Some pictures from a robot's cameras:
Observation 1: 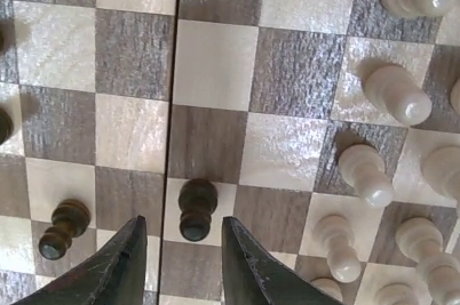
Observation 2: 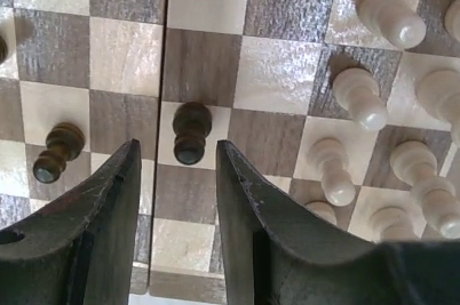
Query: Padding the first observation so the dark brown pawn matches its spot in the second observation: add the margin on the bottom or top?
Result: bottom
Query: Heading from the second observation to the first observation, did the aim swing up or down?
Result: up
